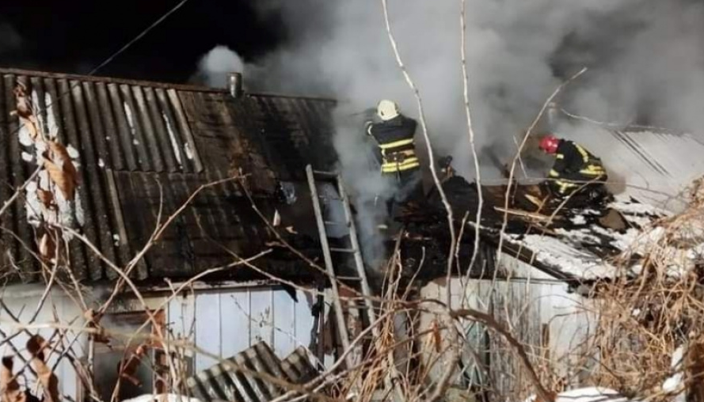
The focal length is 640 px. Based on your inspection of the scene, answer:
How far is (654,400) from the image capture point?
270 centimetres

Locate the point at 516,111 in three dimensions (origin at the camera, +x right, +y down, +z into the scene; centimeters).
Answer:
(300, -165, 1201)

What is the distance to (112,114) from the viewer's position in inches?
369

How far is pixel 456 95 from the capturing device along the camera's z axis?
1112 cm

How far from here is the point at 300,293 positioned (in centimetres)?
830

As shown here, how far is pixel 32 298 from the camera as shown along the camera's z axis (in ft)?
21.9

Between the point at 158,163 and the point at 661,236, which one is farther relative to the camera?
the point at 158,163

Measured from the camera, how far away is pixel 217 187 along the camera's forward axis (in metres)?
8.75

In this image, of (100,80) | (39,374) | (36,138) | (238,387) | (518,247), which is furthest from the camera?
(100,80)

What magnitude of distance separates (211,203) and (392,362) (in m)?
5.50

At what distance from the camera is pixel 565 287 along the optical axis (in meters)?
8.38

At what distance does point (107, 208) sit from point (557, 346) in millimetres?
5760

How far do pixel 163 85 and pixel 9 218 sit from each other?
13.0ft

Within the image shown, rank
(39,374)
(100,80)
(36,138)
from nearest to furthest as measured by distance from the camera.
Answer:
1. (39,374)
2. (36,138)
3. (100,80)

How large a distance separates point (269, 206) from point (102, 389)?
3188 millimetres

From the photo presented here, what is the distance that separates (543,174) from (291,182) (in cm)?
495

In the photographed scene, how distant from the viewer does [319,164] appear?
9.86 m

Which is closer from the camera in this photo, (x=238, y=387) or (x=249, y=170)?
(x=238, y=387)

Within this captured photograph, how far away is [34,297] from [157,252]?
56.8 inches

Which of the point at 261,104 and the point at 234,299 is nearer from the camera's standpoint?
the point at 234,299

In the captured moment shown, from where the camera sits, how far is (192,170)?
894cm

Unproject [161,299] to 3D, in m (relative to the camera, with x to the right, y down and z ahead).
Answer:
(-2.23, 1.15, 7.39)

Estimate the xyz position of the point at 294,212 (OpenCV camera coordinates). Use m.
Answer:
(-0.80, 0.16, 8.87)
